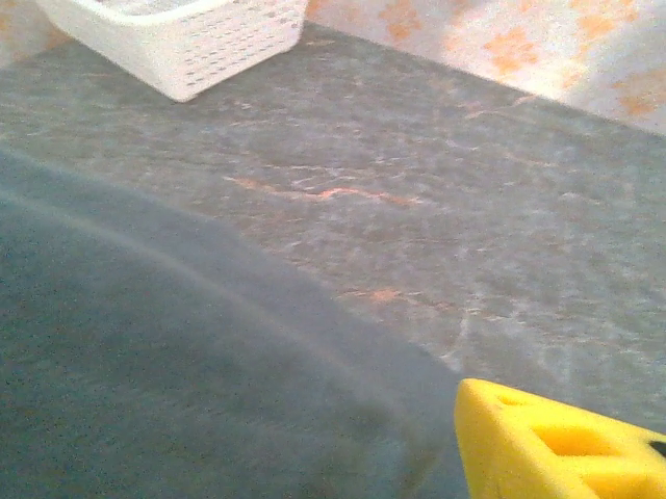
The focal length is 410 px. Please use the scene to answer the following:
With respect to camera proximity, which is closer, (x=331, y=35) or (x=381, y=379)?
(x=381, y=379)

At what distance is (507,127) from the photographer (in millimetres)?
432

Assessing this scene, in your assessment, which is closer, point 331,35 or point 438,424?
point 438,424

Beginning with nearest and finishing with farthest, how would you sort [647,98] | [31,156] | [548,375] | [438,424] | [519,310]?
1. [438,424]
2. [548,375]
3. [519,310]
4. [31,156]
5. [647,98]

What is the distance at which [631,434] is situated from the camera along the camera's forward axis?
2.60 inches

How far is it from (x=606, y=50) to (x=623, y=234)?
0.675ft

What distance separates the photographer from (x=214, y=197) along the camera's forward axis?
0.358 metres

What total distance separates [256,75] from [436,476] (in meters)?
0.453

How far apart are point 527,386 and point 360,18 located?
0.490 meters

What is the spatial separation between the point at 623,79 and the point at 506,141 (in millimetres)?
140

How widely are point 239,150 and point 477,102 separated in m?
0.272

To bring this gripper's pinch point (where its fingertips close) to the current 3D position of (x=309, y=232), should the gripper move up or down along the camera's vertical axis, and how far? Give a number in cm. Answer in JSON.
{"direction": "up", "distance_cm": 4.7}

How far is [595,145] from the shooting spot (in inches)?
16.42

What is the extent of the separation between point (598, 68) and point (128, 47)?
0.480m

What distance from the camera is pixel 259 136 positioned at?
0.413 meters

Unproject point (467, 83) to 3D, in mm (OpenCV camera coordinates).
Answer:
(157, -195, 485)

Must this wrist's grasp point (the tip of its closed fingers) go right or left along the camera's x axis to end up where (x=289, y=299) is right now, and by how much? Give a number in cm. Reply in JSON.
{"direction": "left", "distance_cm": 3.4}

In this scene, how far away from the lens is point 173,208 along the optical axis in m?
0.347

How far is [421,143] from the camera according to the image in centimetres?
41.1

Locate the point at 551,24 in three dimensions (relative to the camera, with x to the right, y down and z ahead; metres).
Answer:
(0.225, -0.234, 0.424)

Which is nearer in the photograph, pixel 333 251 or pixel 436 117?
pixel 333 251

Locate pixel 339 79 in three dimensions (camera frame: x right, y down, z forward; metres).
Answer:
(0.003, -0.199, 0.485)

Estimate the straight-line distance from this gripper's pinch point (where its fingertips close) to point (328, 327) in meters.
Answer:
0.184

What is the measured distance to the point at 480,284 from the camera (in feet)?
1.006

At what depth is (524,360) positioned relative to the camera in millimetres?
269

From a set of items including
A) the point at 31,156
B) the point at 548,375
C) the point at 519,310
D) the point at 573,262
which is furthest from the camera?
the point at 31,156

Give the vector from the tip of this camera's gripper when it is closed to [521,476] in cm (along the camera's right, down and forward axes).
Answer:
(2.8, 0.1, -3.1)
